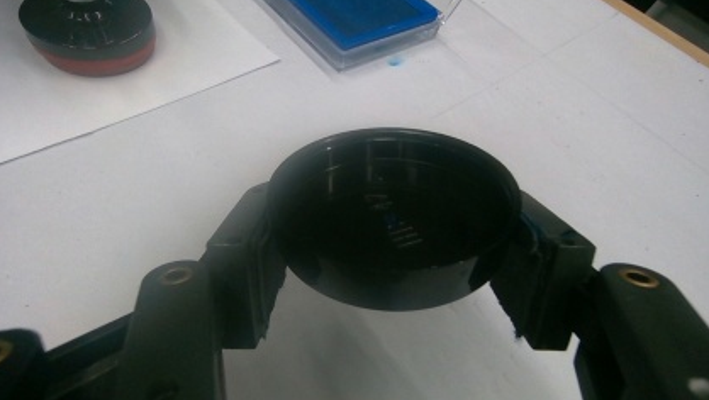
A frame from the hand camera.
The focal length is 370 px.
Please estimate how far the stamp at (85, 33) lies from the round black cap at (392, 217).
Straight line: 6.4 inches.
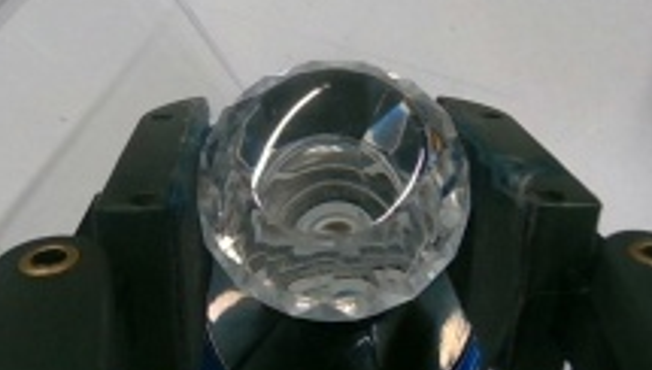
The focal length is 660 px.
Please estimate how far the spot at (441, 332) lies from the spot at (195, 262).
Straight line: 1.8 inches.
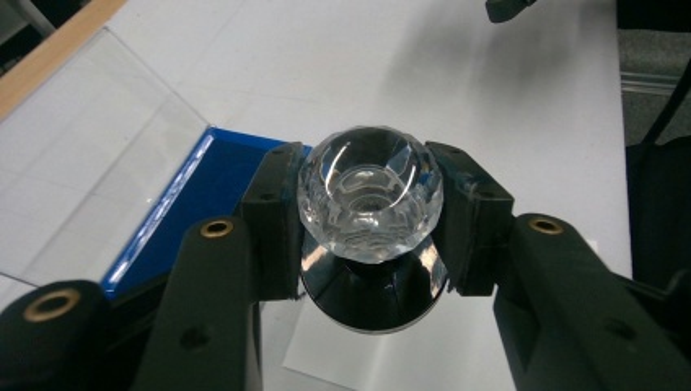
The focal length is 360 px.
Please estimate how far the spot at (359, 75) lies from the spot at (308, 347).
Straight line: 8.2 inches.
